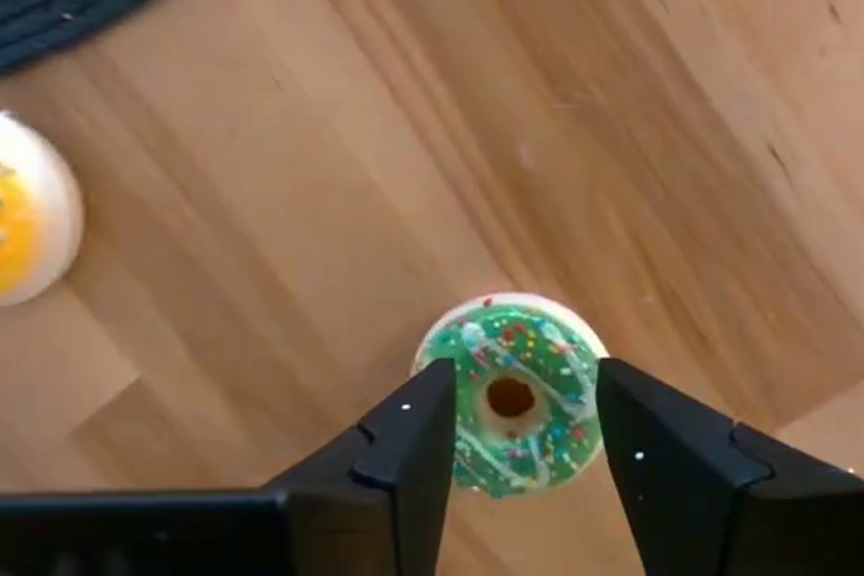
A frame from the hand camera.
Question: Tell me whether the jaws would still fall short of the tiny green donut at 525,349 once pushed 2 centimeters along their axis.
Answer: no

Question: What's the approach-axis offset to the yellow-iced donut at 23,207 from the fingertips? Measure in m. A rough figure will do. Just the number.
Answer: 0.03

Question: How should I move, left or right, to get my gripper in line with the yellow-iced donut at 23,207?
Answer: left

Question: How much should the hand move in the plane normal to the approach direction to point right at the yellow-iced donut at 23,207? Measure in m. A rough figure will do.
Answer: left: 0.12, up: 0.03

